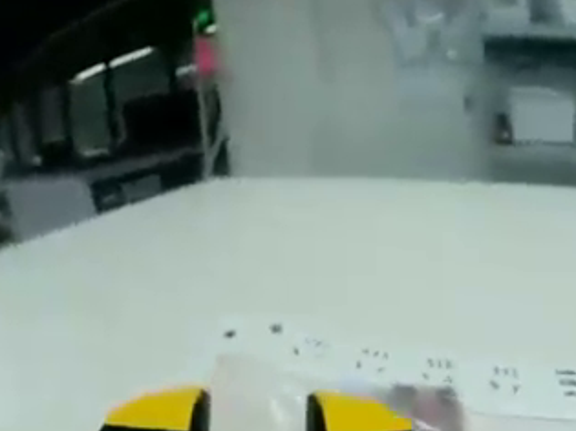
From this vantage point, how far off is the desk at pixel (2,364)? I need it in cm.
22.4
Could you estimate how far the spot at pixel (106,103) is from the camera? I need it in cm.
357.2
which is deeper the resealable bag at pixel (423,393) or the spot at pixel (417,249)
spot at pixel (417,249)
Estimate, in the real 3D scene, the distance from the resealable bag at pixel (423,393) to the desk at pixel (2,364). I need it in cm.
29.3
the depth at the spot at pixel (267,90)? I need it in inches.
105.9
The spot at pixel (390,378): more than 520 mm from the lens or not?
No.
